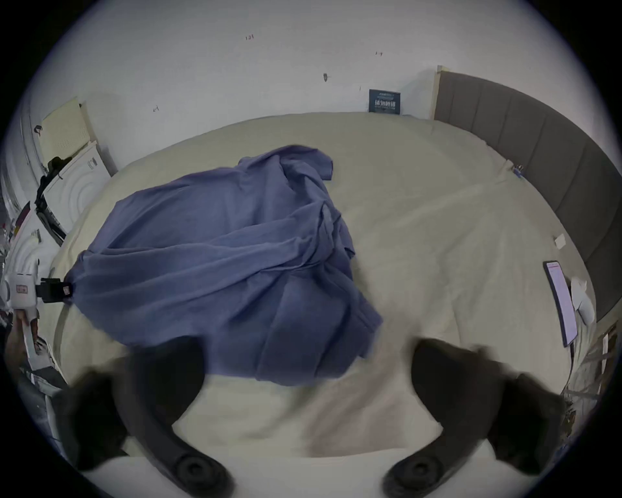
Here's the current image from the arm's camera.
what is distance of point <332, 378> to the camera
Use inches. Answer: Approximately 5.1 in.
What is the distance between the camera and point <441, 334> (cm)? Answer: Approximately 12.9 cm.
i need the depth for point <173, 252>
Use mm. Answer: Approximately 225 mm.
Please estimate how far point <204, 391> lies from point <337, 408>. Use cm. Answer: Approximately 11.5 cm.
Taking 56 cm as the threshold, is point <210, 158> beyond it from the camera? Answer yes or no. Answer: No.
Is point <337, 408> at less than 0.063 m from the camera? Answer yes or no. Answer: No.
